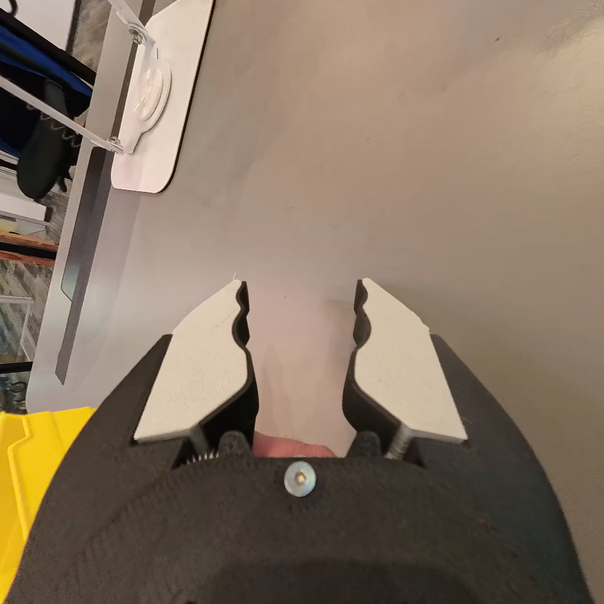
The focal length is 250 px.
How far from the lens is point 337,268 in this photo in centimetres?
16.5

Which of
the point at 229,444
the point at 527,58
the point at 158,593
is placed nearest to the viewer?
the point at 158,593

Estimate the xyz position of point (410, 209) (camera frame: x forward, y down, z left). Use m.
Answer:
(0.144, -0.052, -0.061)

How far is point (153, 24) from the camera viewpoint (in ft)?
1.091

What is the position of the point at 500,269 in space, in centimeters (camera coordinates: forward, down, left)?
(11.9, -1.5, -9.3)

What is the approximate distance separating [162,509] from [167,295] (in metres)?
0.258

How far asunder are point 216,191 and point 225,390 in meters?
0.222

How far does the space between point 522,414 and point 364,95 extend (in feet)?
0.651

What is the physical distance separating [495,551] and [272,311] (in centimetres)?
16.3

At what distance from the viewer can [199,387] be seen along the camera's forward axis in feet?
0.233

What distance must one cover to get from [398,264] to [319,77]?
0.506 ft

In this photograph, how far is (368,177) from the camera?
15.9 centimetres

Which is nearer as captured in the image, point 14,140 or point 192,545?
point 192,545

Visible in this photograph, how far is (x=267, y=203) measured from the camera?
203mm

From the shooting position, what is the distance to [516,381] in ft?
0.369

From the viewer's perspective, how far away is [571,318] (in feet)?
0.345

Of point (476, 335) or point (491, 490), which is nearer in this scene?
point (491, 490)

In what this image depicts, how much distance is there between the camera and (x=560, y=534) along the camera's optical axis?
0.148 ft

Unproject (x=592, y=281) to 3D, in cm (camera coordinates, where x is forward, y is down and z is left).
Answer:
(10.3, -0.8, -11.7)

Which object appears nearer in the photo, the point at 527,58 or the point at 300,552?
the point at 300,552

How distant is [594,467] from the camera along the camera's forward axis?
0.098 meters

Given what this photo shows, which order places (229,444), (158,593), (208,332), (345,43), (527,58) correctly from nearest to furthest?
(158,593)
(229,444)
(208,332)
(527,58)
(345,43)

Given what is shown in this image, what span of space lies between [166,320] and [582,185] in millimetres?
313
